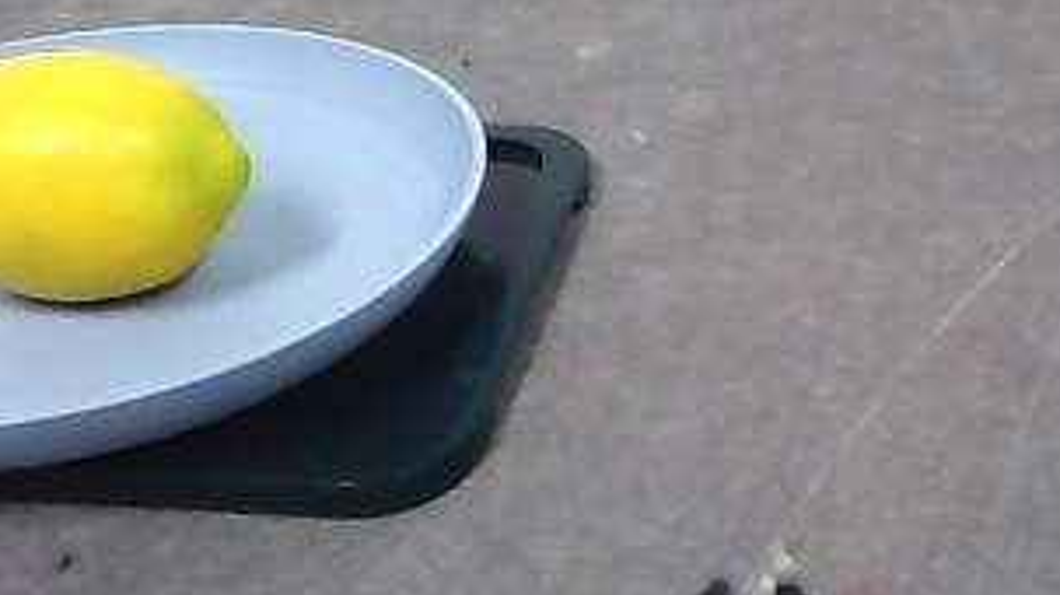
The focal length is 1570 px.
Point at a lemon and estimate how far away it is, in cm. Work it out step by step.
Pixel: (68, 173)
Endpoints: (69, 50), (69, 299)
Span in the image = 299 − 50 = 249 px
Real span ≈ 5.6 cm
Distance from the camera = focal length × real span / span in the image = 1570 × 5.6 / 249 = 35.3 cm
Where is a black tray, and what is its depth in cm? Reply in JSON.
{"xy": [386, 428], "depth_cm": 33.8}
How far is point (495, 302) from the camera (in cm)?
37.9
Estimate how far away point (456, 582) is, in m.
0.31
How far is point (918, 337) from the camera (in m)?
0.37
